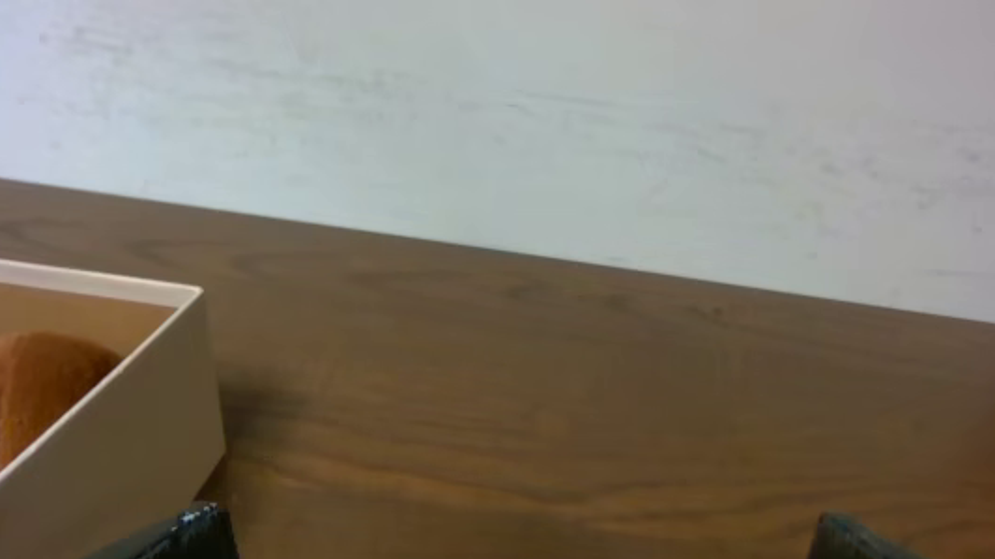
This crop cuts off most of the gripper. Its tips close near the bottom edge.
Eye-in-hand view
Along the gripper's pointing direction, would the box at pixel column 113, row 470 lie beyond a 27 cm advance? no
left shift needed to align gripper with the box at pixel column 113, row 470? yes
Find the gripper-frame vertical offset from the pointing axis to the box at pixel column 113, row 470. down by 6.8 cm
